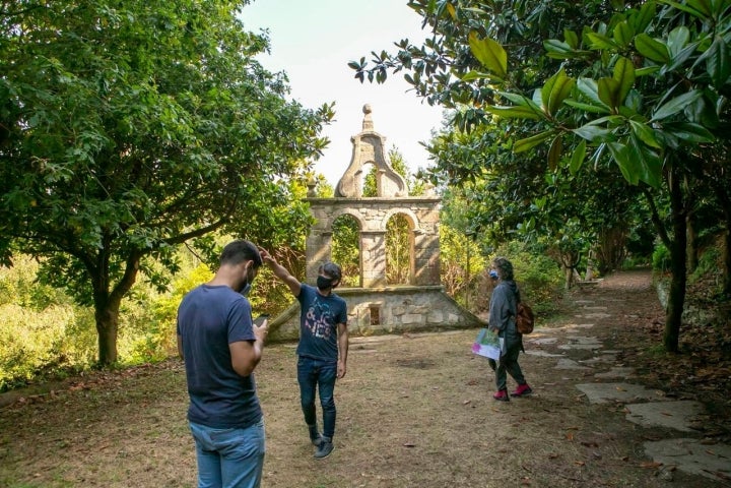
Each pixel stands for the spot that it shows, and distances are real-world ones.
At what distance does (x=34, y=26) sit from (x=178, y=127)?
274 cm

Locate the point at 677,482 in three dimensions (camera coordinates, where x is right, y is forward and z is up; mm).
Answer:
(2104, 3109, -1605)

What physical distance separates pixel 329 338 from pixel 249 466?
5.64 ft

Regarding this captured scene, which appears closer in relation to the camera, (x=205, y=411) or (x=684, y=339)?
(x=205, y=411)

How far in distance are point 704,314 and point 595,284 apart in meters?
10.4

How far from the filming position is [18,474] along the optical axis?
151 inches

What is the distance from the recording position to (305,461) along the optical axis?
12.6 feet

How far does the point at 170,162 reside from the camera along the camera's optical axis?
5.86 metres

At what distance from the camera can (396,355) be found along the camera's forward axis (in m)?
8.27

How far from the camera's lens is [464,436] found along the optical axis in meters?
4.19

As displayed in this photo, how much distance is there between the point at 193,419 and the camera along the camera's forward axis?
225 cm

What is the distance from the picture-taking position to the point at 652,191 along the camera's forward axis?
6.74 meters

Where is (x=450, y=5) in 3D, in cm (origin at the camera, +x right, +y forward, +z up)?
(64, 350, 181)

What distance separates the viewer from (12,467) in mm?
4012

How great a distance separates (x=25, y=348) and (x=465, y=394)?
13527mm

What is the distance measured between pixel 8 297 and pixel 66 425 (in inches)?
476

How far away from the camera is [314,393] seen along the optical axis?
12.9 feet

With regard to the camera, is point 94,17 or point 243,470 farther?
point 94,17

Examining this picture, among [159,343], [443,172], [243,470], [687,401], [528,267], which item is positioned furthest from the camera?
[159,343]

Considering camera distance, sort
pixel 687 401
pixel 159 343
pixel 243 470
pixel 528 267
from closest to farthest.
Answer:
1. pixel 243 470
2. pixel 687 401
3. pixel 528 267
4. pixel 159 343

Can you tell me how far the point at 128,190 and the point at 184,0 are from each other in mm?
2370

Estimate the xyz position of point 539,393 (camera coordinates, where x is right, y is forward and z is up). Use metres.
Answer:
(2.01, 5.32, -1.73)

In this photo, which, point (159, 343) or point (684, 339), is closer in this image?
point (684, 339)
